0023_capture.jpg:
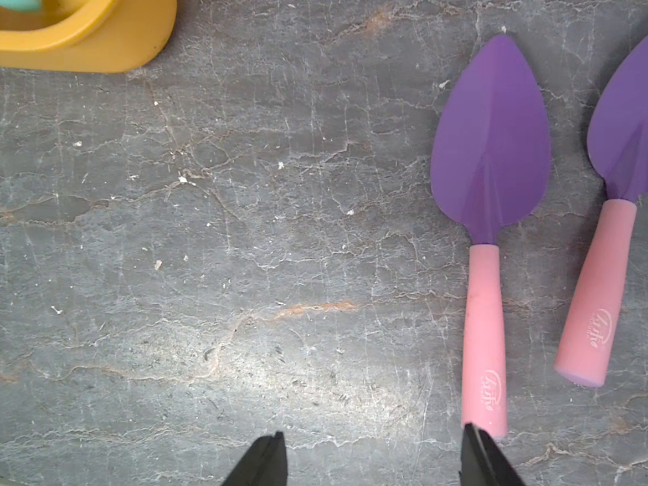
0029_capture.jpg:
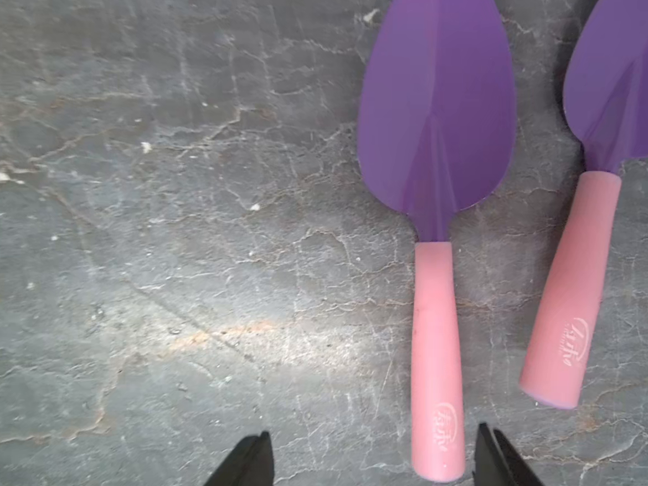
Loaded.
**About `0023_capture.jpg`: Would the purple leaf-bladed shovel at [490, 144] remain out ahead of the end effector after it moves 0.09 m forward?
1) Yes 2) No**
1

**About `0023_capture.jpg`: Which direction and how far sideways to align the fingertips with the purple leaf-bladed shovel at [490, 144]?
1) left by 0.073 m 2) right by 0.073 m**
2

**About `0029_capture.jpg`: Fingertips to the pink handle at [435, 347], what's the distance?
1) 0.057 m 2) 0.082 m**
2

